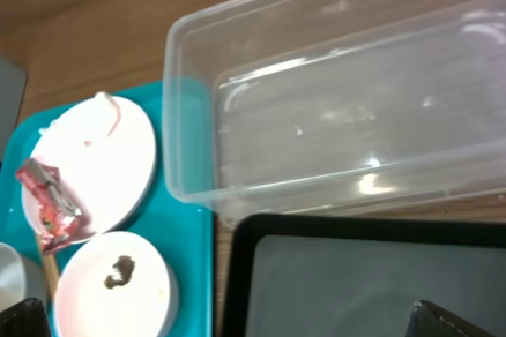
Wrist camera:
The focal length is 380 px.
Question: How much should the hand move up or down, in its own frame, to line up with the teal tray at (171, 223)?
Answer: down: 13.5 centimeters

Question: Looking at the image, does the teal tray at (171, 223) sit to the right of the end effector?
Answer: no

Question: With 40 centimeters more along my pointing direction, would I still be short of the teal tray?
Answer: no

